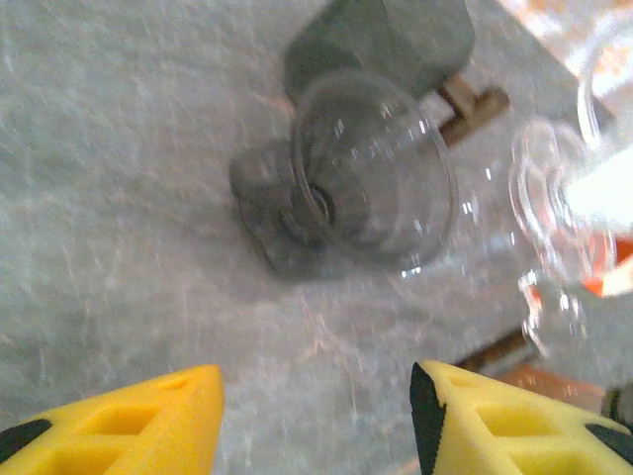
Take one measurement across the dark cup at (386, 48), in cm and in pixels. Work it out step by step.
Actual size: about 12.3 cm
Edges: (286, 53), (473, 44)
Apparent size = sqrt((473 - 286)^2 + (53 - 44)^2) = 187 px
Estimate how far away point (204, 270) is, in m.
0.218
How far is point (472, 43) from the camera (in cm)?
22.9
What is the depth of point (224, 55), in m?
0.255
